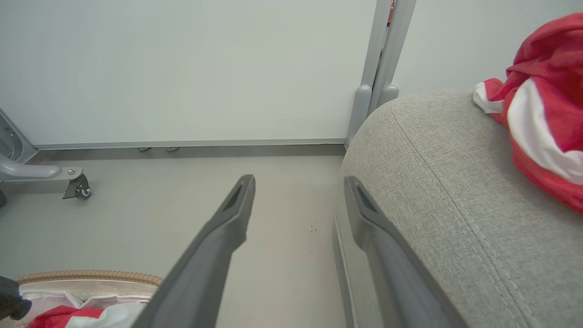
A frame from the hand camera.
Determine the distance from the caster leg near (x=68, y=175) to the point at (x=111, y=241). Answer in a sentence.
It's about 24.5 centimetres.
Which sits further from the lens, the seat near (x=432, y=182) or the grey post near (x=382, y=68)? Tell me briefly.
The grey post, by depth.
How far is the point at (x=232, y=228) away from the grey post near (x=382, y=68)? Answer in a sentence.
The distance is about 60.0 centimetres.
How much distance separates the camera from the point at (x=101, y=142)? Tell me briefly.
Maybe 66.8 centimetres.
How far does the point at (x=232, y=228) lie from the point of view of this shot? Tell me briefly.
Estimated at 8.5 centimetres.
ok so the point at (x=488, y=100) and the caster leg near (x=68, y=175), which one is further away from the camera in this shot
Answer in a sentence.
That would be the caster leg near (x=68, y=175).
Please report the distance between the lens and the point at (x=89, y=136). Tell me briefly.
Roughly 65.3 centimetres from the viewpoint.
